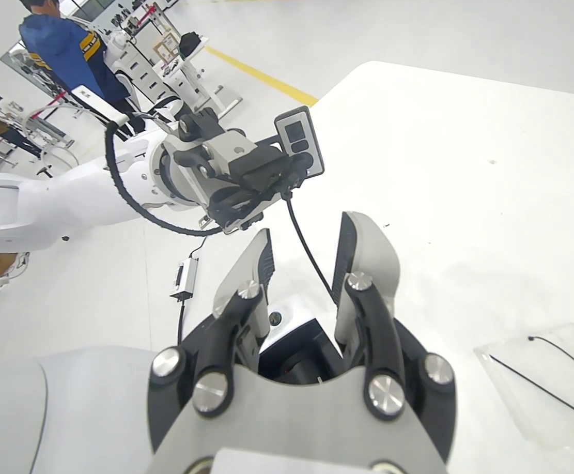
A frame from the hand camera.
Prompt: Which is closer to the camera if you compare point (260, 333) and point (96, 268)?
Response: point (260, 333)

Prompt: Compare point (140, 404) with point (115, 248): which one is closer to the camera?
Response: point (140, 404)

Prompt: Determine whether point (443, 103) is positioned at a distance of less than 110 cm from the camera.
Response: yes

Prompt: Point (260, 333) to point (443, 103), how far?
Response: about 62.4 cm

